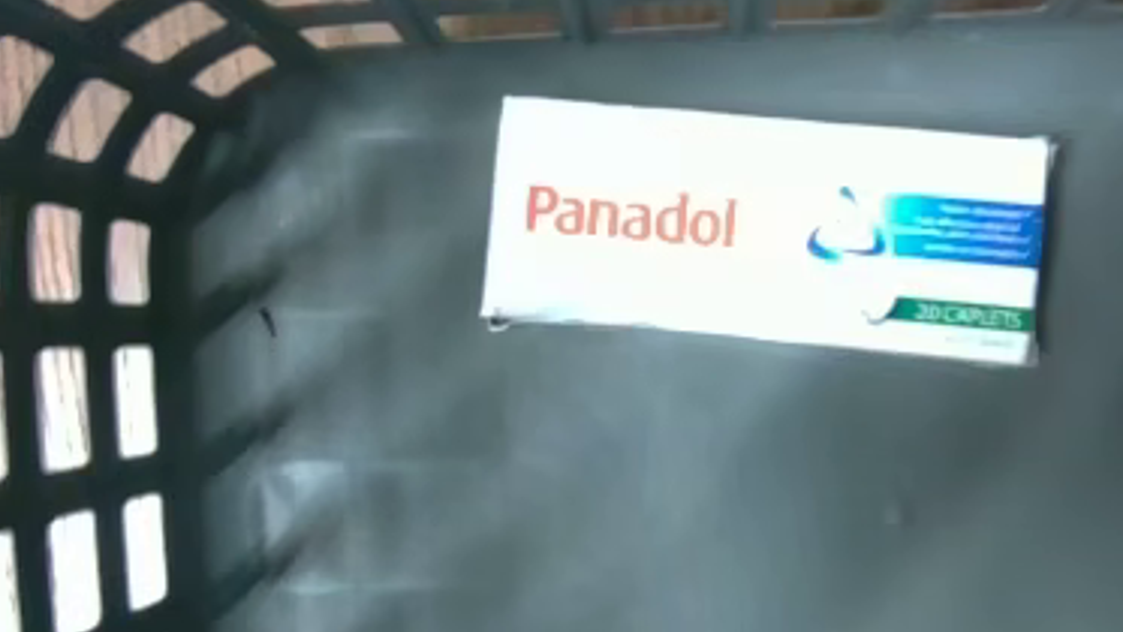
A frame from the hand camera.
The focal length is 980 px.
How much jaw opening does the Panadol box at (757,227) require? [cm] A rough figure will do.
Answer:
around 5 cm
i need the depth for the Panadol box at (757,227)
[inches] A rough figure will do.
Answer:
around 8 in
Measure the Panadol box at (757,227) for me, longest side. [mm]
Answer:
around 121 mm
